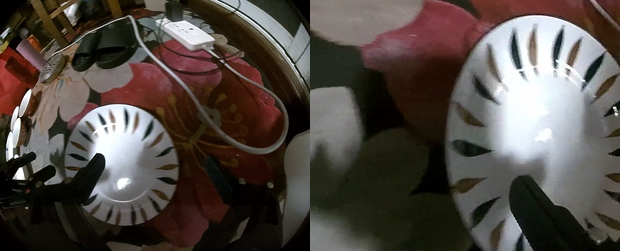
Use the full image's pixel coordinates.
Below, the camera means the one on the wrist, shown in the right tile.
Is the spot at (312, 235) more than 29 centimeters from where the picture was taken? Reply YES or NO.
NO
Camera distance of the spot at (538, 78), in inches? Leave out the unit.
8.8
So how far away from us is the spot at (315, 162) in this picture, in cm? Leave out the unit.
15.7
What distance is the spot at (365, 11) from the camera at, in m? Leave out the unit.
0.186
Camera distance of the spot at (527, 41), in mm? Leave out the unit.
213
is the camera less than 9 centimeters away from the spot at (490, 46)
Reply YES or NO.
NO
